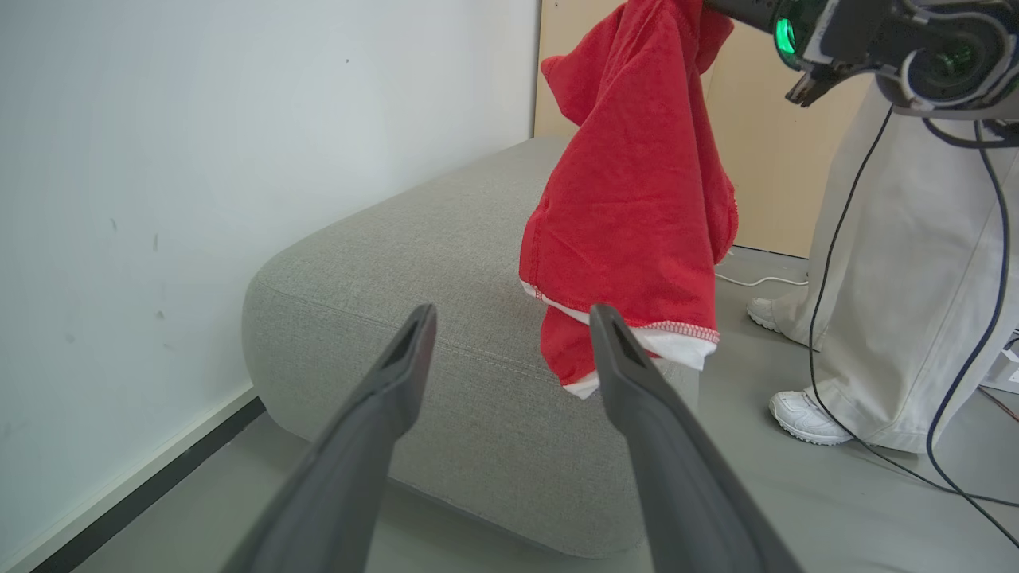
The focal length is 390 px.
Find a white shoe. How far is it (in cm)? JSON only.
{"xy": [801, 416], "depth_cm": 73.5}
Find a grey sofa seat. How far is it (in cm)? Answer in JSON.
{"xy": [511, 450], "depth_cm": 38.7}
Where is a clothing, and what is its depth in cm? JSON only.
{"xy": [914, 273], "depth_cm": 60.8}
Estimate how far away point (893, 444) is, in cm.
68.9
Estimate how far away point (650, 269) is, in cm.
24.2
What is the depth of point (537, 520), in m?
0.418
